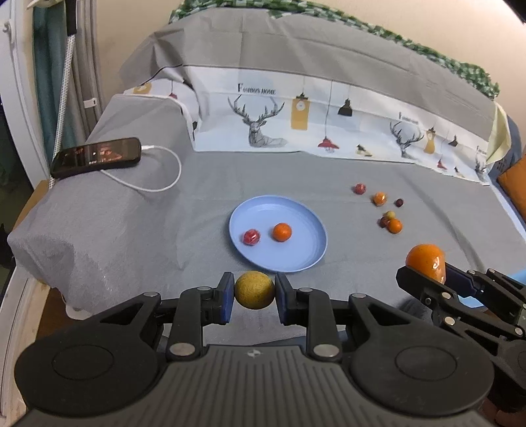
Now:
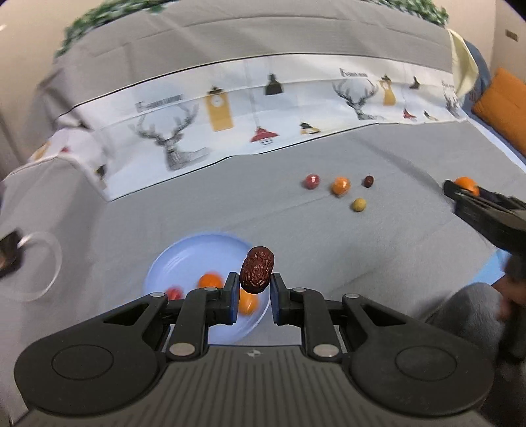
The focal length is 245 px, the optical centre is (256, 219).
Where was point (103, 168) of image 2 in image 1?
[195, 123]
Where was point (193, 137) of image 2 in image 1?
[273, 127]
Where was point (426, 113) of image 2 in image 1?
[456, 169]
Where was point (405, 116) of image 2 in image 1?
[438, 165]
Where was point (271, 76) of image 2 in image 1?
[347, 100]
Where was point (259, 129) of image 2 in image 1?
[325, 138]
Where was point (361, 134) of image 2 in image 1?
[400, 168]
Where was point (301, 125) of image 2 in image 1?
[358, 146]
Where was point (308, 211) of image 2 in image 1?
[354, 208]
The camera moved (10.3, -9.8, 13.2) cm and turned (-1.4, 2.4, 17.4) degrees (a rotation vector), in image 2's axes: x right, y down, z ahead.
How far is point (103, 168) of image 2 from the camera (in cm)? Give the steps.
Same point in image 1: (195, 123)
Lens distortion: too large to triangulate
Estimated depth ≈ 52.6 cm
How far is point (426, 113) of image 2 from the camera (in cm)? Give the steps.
Same point in image 1: (456, 169)
Lens distortion: too large to triangulate
Estimated depth ≈ 77.5 cm
